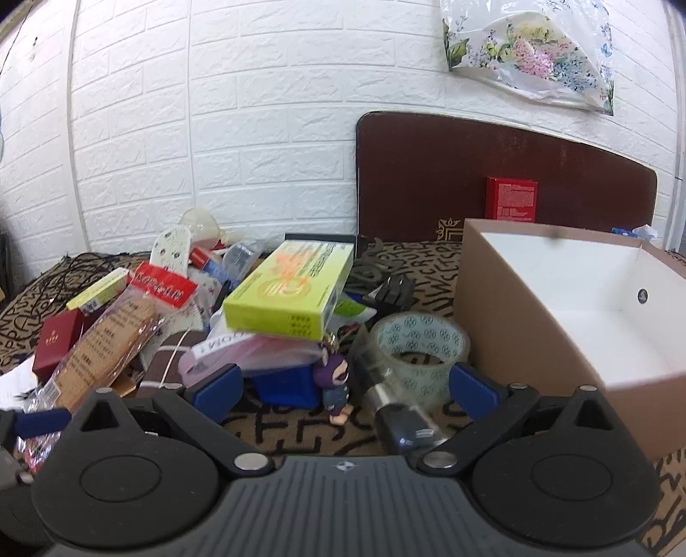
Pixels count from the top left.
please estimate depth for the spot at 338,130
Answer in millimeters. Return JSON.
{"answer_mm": 497}

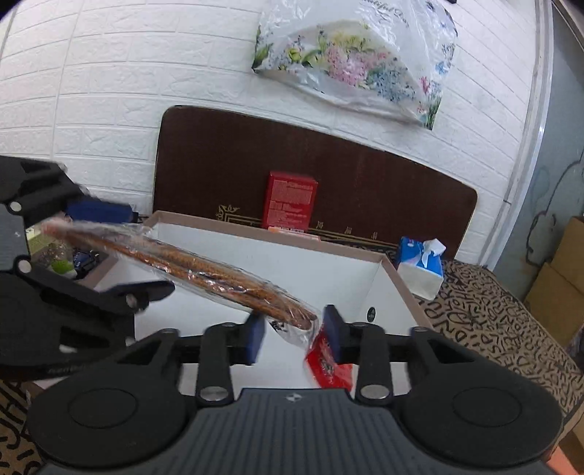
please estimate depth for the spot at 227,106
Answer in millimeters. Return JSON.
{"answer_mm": 473}

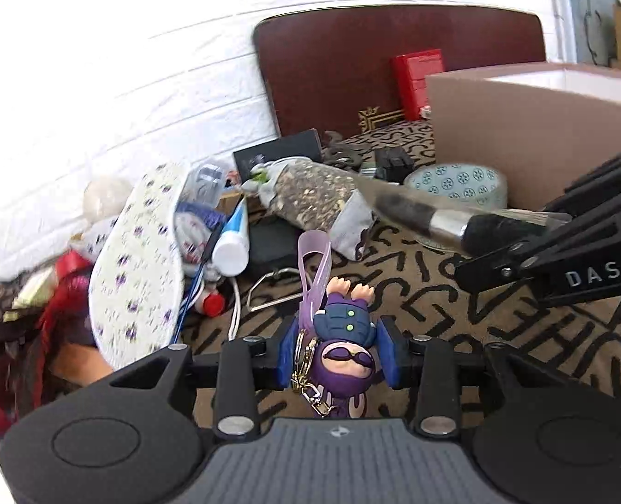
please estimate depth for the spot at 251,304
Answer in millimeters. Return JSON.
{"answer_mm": 240}

